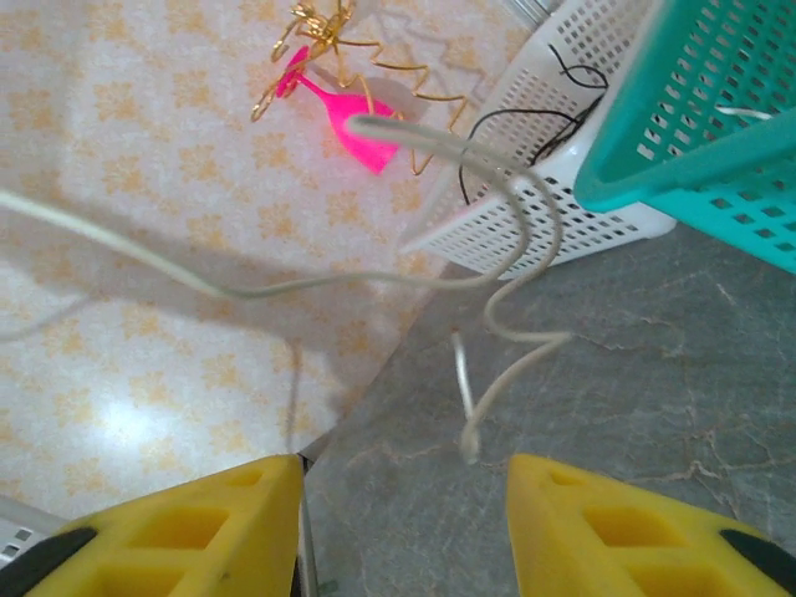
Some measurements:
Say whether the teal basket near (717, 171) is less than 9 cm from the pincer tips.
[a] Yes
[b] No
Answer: [b] No
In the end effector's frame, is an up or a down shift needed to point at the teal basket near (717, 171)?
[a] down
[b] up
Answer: [b] up
